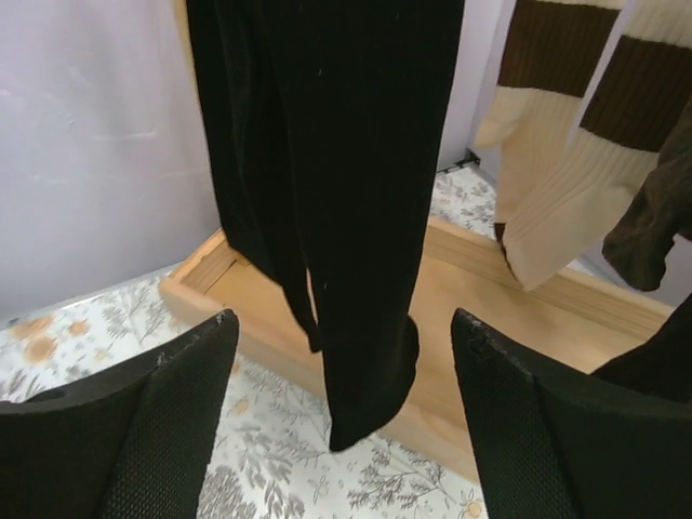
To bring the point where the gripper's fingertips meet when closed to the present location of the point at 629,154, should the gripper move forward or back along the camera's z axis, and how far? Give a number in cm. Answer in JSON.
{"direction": "forward", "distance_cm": 14.0}

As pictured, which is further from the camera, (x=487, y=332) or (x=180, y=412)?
(x=487, y=332)

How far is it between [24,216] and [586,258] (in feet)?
2.152

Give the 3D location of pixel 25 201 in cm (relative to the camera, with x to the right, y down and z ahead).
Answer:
(-33.2, -6.5, 43.4)

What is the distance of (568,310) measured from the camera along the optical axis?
18.61 inches

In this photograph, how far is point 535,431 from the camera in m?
0.082

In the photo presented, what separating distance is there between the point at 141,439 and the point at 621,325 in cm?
50.1

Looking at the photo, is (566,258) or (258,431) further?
(258,431)

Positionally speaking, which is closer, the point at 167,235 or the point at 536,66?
the point at 536,66

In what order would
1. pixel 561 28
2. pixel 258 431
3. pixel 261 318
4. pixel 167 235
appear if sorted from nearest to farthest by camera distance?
pixel 561 28 < pixel 258 431 < pixel 261 318 < pixel 167 235

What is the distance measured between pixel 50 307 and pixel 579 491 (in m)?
0.588

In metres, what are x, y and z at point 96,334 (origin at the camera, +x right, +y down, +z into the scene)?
(-0.265, 0.075, 0.447)

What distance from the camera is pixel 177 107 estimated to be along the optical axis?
1.450 ft

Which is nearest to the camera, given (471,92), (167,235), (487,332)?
(487,332)

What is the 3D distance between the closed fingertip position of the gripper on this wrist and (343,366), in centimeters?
2.7

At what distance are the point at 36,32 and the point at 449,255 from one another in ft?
1.478

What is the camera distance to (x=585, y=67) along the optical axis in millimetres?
319

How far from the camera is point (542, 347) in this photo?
17.40 inches

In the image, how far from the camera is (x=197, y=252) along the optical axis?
0.457 meters

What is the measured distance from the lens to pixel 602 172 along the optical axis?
305mm

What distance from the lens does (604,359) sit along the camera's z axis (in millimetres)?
436

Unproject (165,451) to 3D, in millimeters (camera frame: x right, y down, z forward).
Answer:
(-39, 41, 92)

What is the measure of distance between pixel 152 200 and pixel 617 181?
466 mm

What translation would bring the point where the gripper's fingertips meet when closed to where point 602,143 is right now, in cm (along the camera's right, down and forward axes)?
(18.2, -10.4, 14.7)

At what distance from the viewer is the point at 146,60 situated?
398 millimetres

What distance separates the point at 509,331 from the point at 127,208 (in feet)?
1.485

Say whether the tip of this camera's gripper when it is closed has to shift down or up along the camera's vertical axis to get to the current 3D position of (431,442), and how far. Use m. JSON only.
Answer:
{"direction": "down", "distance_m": 0.129}
